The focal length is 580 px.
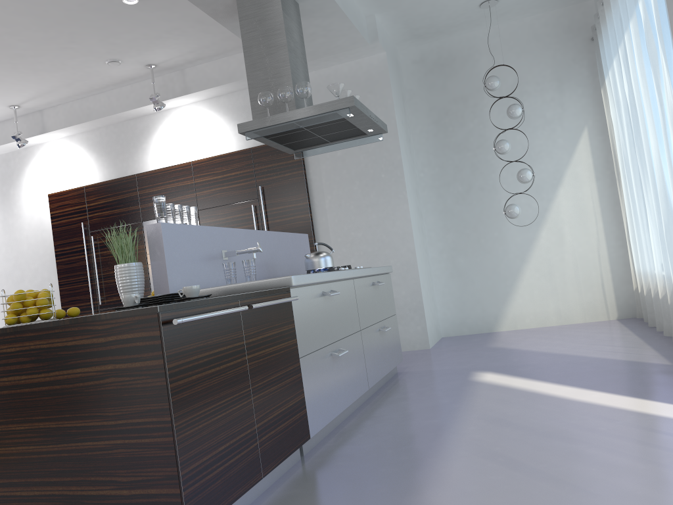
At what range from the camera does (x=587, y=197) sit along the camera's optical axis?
21.1ft

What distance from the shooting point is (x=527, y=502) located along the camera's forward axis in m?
2.02

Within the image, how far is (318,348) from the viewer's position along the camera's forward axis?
318cm

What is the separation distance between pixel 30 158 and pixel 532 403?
721cm

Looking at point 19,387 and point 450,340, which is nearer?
point 19,387

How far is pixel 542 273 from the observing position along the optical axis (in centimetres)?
657

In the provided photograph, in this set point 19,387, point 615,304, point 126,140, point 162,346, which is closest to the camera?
point 162,346

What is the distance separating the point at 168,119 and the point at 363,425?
5.10 metres

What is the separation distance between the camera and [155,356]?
1.91 m

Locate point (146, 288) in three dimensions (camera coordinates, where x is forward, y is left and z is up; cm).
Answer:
(716, 233, -44)

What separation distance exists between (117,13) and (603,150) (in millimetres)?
5116

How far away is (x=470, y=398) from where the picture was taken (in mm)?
3672

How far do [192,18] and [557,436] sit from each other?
481 cm

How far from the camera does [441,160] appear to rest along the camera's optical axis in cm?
693

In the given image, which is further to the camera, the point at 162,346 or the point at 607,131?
the point at 607,131

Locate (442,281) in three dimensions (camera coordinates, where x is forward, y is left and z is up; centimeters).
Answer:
(693, -126, -34)

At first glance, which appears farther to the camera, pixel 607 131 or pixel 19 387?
pixel 607 131

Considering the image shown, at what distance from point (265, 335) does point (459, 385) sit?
6.49 feet

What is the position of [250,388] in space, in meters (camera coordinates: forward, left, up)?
(2.40, 0.36, -0.56)

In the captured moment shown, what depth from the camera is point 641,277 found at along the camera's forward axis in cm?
566

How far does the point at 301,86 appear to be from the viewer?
4.23 metres

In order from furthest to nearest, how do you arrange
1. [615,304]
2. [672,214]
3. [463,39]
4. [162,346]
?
[463,39], [615,304], [672,214], [162,346]

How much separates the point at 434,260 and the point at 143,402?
537cm
